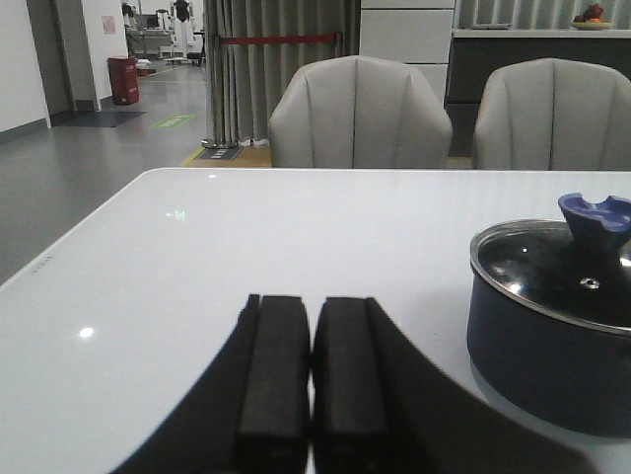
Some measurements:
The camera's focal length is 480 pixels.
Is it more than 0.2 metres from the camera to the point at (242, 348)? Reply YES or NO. NO.
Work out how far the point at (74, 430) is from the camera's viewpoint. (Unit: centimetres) Estimated at 33.4 centimetres.
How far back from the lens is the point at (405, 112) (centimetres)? Estimated at 130.1 centimetres.
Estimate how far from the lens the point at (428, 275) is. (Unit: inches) About 21.0 inches.
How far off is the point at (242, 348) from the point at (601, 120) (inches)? Close to 56.2 inches.
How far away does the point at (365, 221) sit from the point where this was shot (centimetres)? 68.0 centimetres, roughly.
